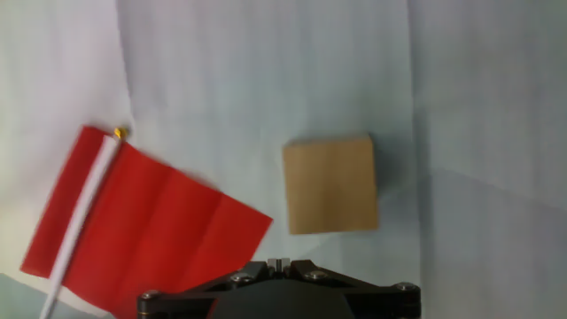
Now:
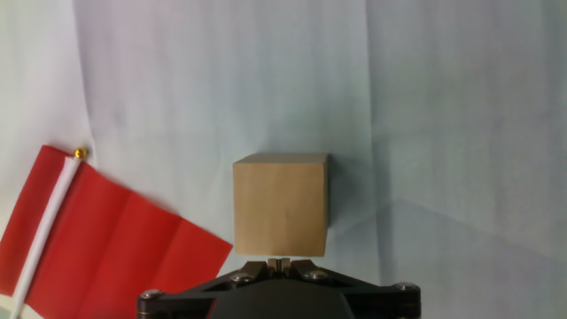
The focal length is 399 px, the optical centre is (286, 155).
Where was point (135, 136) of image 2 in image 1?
[175, 114]
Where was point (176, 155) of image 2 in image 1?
[216, 131]
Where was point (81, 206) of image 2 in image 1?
[121, 184]
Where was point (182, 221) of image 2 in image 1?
[223, 197]
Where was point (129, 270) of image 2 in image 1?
[169, 248]
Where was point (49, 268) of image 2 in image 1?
[87, 249]
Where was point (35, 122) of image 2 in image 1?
[75, 102]
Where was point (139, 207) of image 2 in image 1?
[179, 184]
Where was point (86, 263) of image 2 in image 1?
[125, 242]
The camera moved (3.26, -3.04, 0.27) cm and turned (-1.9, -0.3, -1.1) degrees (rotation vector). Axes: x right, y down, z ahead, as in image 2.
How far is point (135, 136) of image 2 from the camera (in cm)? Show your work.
Same point in image 1: (175, 114)
Lens distortion: small
Corrected for the turn = (175, 114) rotated by (1.9, 0.3, 1.1) degrees = (178, 99)
Shift in x = 178 - 135 = 43 px
Pixels from centre = 178 - 286 = -108 px
Depth = (focal length * move right - pixels from centre * move ahead) / shift = (399 * 3.26 - (-108) * 0.27) / 43 = (1300.74 - (-29.16)) / 43 = 1329.9 / 43 = 30.9 cm
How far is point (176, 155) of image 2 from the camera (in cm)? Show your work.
Same point in image 1: (216, 131)
Lens distortion: small
Corrected for the turn = (216, 131) rotated by (1.9, 0.3, 1.1) degrees = (219, 116)
Shift in x = 219 - 176 = 43 px
Pixels from centre = 219 - 286 = -67 px
Depth = (focal length * move right - pixels from centre * move ahead) / shift = (399 * 3.26 - (-67) * 0.27) / 43 = (1300.74 - (-18.09)) / 43 = 1318.83 / 43 = 30.7 cm
